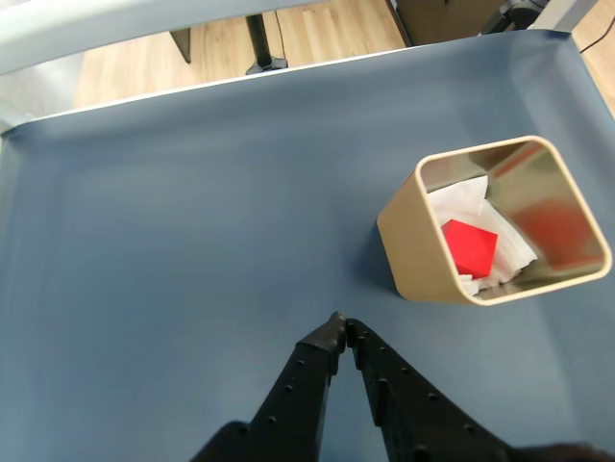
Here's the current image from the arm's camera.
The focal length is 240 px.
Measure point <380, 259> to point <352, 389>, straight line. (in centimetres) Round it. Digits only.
11
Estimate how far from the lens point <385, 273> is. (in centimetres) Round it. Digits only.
22
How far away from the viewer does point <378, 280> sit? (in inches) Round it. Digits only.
9
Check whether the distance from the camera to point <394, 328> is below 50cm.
Yep.
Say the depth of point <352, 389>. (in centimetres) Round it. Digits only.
20
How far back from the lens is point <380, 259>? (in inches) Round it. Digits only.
9
